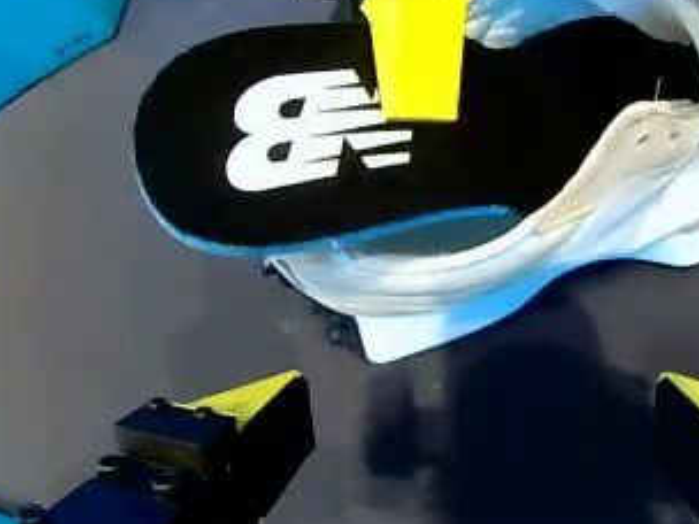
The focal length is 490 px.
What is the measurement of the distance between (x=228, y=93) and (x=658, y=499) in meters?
0.224

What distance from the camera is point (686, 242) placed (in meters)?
0.162

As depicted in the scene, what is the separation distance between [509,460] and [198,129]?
7.01 inches

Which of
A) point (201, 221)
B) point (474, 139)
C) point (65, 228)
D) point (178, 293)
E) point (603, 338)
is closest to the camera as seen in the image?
point (201, 221)

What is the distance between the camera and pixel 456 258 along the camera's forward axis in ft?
0.448

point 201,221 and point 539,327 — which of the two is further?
point 539,327

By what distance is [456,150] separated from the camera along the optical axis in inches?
4.84

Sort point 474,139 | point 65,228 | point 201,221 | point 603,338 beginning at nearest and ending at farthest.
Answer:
point 201,221, point 474,139, point 603,338, point 65,228

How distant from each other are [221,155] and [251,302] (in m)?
0.158

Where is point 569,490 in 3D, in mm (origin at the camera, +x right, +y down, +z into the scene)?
(88, 104, 181)

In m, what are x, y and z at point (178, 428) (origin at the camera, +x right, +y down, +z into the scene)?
(-0.030, 0.028, 0.075)

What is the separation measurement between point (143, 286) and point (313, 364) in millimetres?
126

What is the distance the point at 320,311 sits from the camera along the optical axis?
0.241 m

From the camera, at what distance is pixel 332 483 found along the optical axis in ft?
0.713

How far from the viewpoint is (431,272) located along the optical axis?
0.140m

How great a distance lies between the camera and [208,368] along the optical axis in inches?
10.05

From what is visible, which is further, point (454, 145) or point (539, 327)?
point (539, 327)

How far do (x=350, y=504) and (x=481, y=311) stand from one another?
11.2cm

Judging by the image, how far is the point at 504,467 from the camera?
0.637 feet

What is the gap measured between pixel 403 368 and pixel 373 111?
135mm

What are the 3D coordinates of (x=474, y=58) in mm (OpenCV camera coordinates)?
(35, -60, 131)

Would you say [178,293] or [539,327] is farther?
[178,293]

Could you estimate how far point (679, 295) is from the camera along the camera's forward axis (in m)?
0.185
